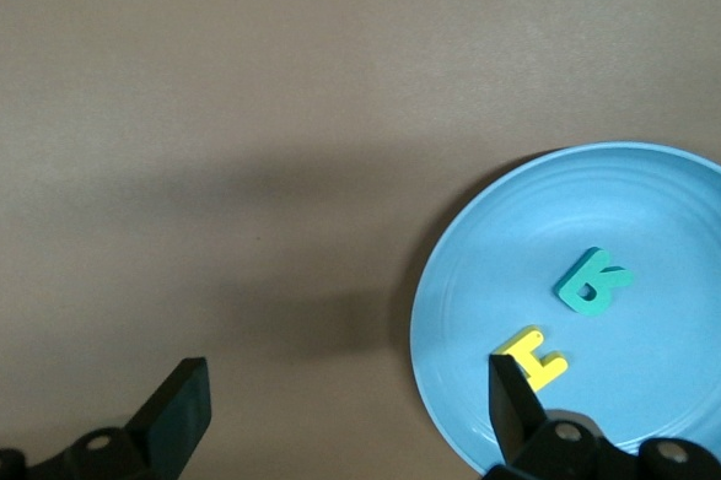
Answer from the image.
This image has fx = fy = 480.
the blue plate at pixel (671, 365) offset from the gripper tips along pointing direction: 8.6 centimeters.
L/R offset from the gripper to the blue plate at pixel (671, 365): 16.9 centimeters right.
